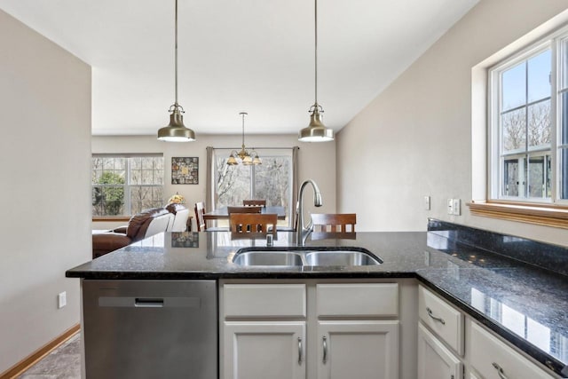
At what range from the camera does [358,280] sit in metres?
1.33

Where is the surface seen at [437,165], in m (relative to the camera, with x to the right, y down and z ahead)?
(1.18, -0.18, 2.33)

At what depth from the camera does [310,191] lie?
680cm

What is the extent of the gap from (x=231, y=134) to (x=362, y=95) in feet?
11.8

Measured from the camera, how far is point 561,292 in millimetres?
1066

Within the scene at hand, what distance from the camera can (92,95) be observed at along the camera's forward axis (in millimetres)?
3785

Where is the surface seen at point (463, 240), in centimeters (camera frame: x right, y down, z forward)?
(114, 32, 193)

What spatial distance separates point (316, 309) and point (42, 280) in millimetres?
2141

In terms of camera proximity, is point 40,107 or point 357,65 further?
point 357,65

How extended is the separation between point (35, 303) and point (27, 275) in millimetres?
231

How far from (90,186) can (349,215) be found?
2.38 metres

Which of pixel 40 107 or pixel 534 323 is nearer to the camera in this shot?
pixel 534 323

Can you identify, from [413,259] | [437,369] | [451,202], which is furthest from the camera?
[451,202]

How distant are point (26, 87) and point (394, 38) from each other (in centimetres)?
269

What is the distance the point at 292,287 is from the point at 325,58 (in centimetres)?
214

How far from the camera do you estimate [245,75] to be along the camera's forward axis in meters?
3.15

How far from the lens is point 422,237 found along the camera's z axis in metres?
2.15

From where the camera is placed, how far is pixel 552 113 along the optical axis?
1.43 m

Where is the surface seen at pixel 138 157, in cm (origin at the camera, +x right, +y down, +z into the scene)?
(-326, -71, 680)

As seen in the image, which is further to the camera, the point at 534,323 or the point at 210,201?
the point at 210,201

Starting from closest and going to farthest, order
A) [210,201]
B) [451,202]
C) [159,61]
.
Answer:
[451,202]
[159,61]
[210,201]

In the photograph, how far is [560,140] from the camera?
1.40 m

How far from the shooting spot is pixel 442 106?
2.25 meters
